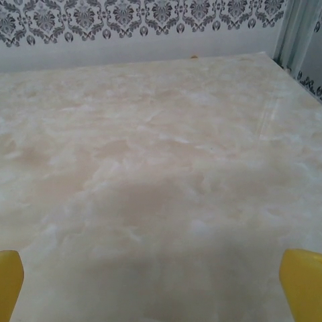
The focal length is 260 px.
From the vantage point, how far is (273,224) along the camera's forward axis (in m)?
0.203

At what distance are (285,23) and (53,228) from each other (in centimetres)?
46.8

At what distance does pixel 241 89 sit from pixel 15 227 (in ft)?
1.027

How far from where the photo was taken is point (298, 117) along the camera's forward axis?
12.08 inches

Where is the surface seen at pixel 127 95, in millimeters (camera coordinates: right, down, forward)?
(-46, -88, 353)

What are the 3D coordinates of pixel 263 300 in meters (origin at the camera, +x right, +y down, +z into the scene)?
(0.063, 0.086, 0.162)

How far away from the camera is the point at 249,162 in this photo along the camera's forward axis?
25.4 cm

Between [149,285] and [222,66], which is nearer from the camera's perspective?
[149,285]

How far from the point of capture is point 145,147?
0.272 meters

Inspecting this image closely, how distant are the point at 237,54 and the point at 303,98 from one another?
178 mm

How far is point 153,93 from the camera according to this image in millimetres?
355

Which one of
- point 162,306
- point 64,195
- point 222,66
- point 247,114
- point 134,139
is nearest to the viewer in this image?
point 162,306

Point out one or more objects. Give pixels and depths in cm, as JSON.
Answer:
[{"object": "marbled table", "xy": [137, 134], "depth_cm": 28.8}]

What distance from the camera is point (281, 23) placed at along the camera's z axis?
44.6cm

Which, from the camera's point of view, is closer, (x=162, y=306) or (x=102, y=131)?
(x=162, y=306)

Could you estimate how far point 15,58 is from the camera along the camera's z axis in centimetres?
41.8

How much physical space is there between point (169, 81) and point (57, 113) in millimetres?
161

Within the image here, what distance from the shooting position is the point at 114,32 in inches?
16.46
